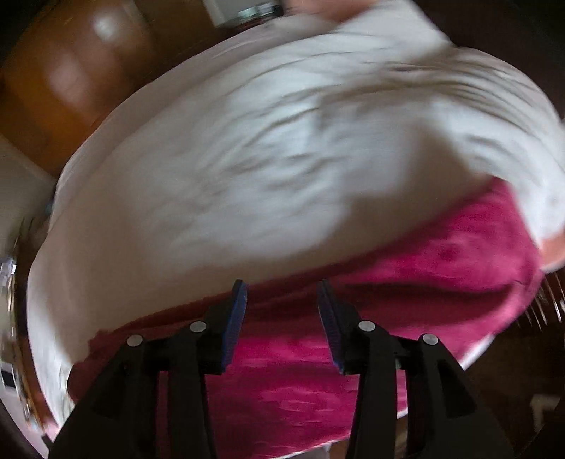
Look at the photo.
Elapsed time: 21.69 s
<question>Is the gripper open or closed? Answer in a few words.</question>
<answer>The gripper is open</answer>
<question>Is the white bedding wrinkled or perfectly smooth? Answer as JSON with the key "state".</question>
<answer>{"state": "wrinkled"}</answer>
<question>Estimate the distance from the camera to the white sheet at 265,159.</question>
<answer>About 0.308 meters</answer>
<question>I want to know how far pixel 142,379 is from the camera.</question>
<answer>About 0.047 meters</answer>
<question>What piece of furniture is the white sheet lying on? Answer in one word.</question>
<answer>Bed</answer>
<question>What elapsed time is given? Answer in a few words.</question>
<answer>21.69 s</answer>
